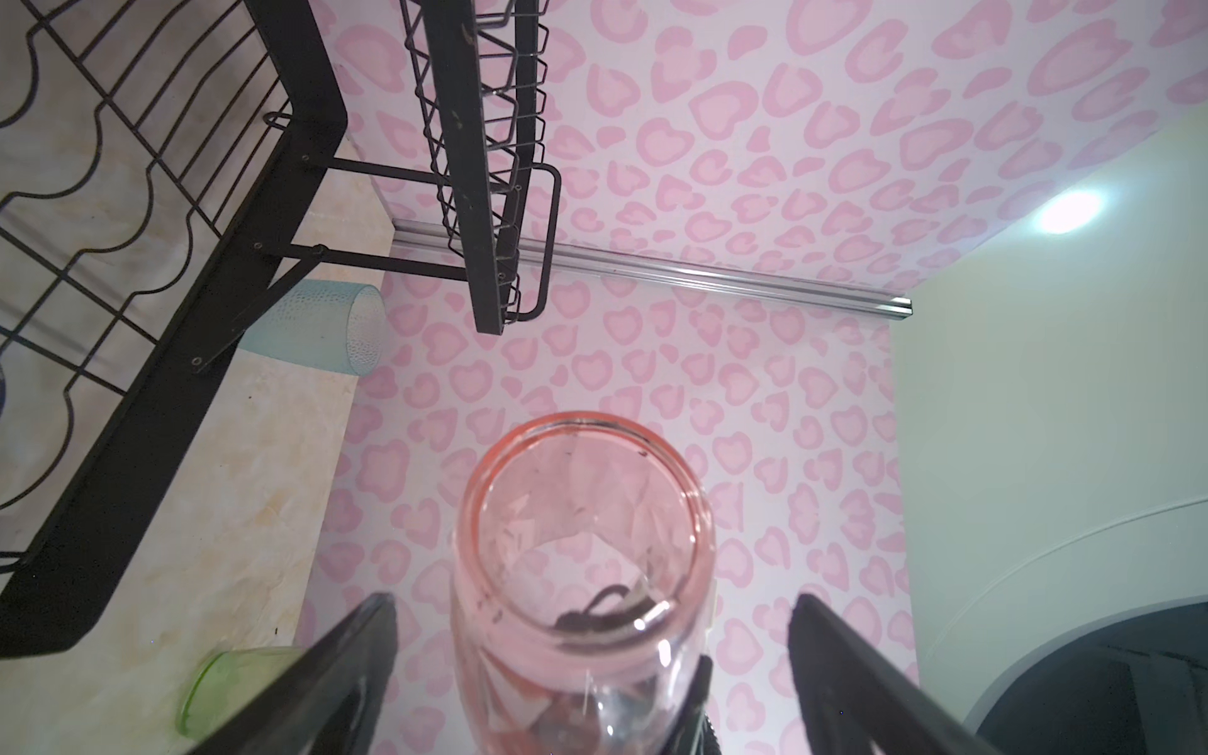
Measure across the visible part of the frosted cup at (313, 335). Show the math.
Physical size ≈ 7.2 cm
Edges: (308, 367), (324, 280)
Size in pixels = √((324 − 308)² + (367 − 280)²) = 88 px
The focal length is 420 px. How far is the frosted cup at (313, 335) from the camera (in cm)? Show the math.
Distance = focal length × physical size / size in pixels = 420 × 7.2 / 88 = 34.4 cm
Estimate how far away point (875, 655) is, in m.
0.072
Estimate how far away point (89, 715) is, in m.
0.289
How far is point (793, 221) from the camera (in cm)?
65.3
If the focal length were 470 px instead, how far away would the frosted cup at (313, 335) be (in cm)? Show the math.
Distance = focal length × physical size / size in pixels = 470 × 7.2 / 88 = 38.5 cm
